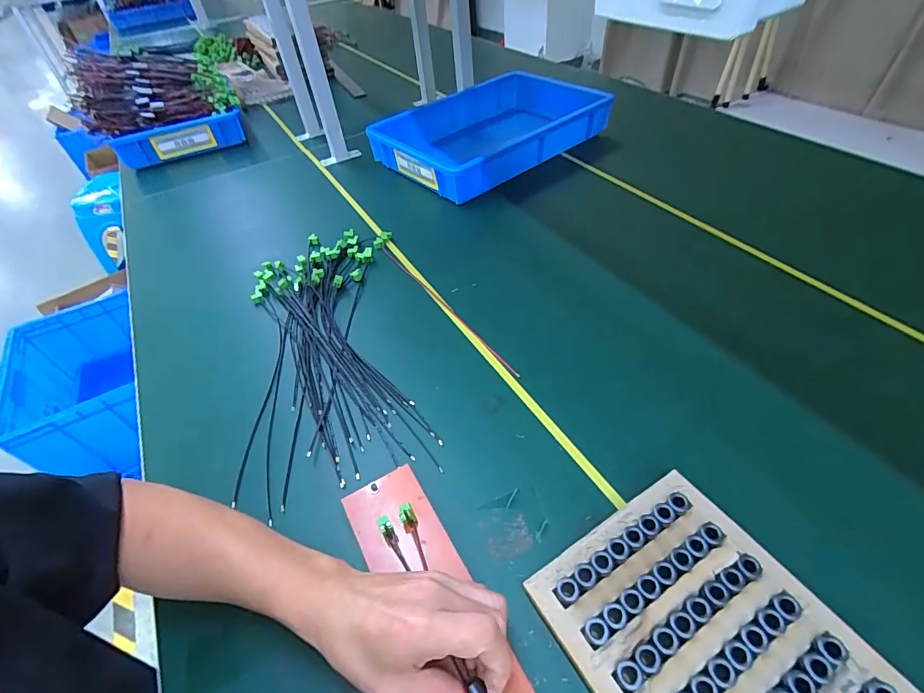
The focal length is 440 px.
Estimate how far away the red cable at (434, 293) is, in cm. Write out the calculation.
Edge pixels: (384, 248), (520, 377)
Real size ≈ 26.7 cm
Size in pixels = sqrt((520 - 384)^2 + (377 - 248)^2) = 187 px
Distance from the camera = focal length * real size / size in pixels = 440 * 26.7 / 187 = 62.8 cm
